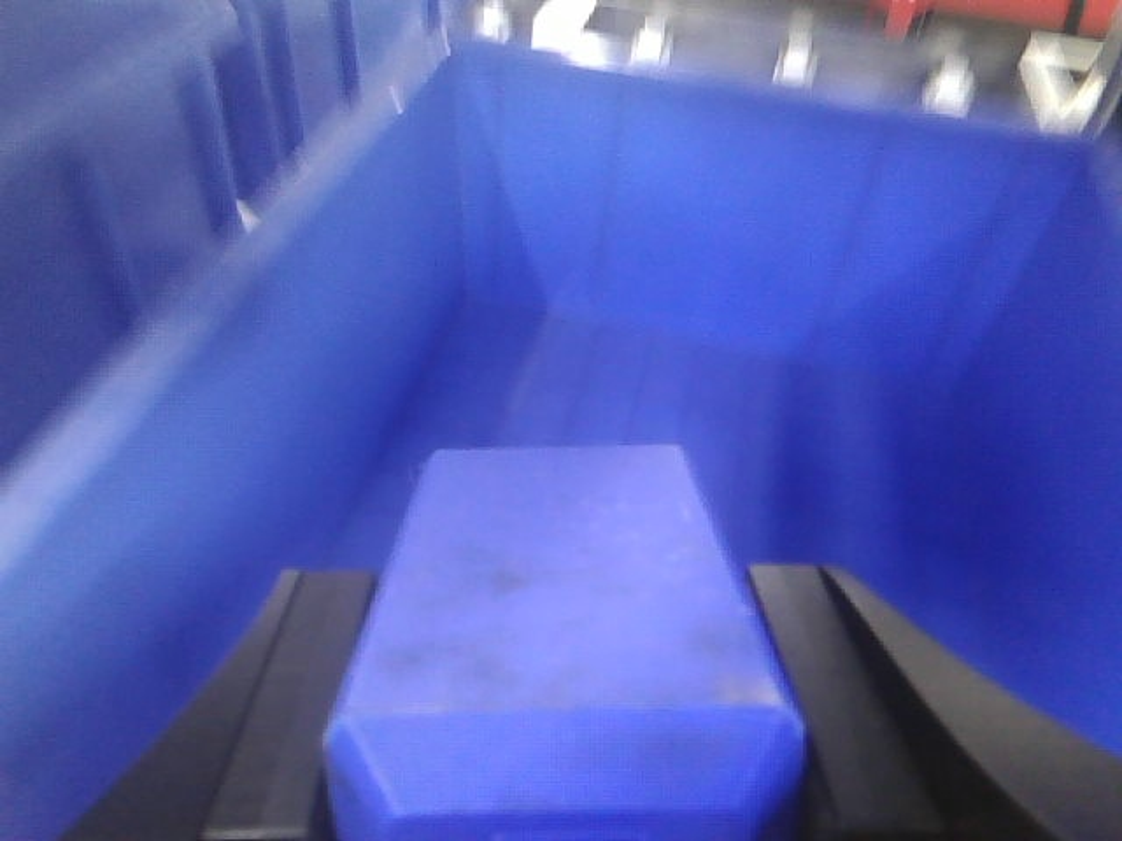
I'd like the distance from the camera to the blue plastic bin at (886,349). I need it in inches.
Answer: 20.2
